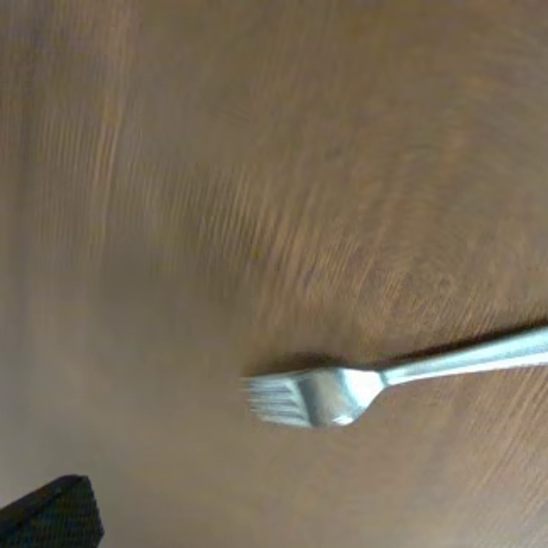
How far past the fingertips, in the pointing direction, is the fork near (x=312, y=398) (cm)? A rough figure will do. 14 centimetres
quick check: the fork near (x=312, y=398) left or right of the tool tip Left
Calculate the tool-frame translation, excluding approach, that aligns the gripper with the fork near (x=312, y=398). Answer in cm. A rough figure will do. 2 centimetres left, 8 centimetres down
